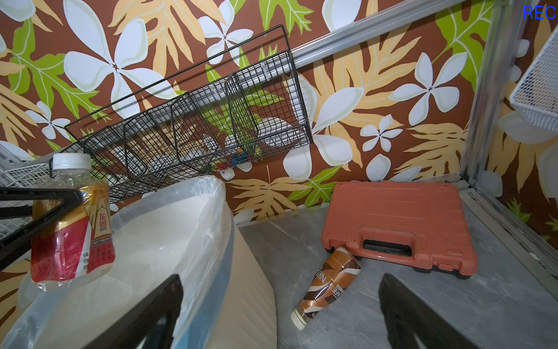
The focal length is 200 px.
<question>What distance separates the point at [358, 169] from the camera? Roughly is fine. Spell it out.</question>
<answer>five hundred forty-four millimetres</answer>
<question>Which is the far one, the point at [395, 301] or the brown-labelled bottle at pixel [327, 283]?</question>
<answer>the brown-labelled bottle at pixel [327, 283]</answer>
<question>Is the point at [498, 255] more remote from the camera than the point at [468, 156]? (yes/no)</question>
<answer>no</answer>
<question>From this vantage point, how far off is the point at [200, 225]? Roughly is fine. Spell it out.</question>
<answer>two hundred nineteen millimetres</answer>
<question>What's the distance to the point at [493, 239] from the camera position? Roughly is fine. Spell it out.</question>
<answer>three hundred seventy-seven millimetres</answer>
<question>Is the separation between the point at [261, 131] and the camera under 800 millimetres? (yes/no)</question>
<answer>yes</answer>
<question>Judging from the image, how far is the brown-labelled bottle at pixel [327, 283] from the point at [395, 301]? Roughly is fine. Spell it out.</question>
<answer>three hundred thirty millimetres</answer>
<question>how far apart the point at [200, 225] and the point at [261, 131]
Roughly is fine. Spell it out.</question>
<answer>three hundred fifteen millimetres</answer>
